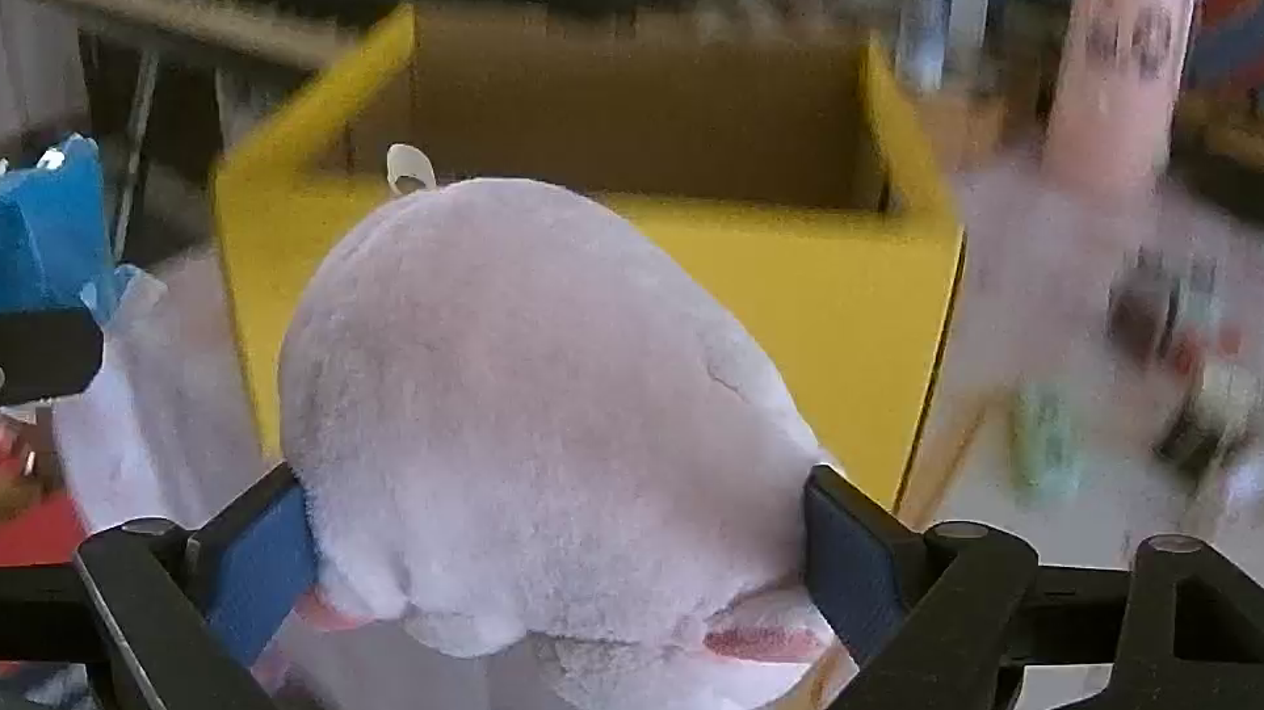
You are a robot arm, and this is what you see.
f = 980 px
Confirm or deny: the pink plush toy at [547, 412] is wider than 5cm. Yes
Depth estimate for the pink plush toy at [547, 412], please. 12.1cm from the camera.
